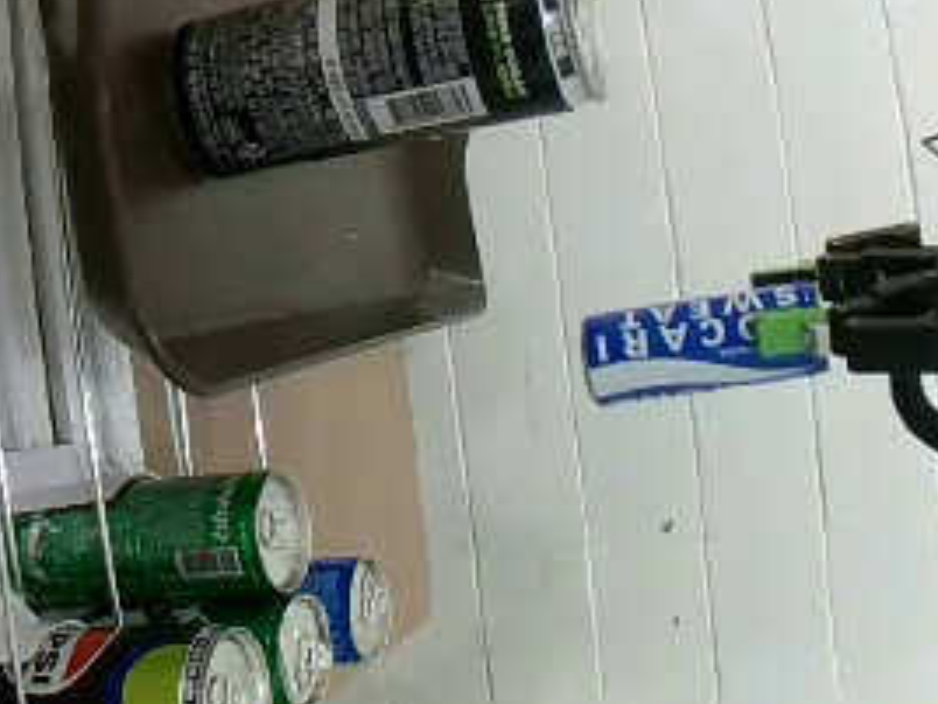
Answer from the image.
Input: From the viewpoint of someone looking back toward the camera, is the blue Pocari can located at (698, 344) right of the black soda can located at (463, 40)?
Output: no
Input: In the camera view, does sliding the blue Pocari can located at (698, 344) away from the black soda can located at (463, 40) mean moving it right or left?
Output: right
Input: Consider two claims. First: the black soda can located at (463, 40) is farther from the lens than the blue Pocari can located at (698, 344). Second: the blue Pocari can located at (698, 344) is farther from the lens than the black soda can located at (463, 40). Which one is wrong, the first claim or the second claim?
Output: the first claim
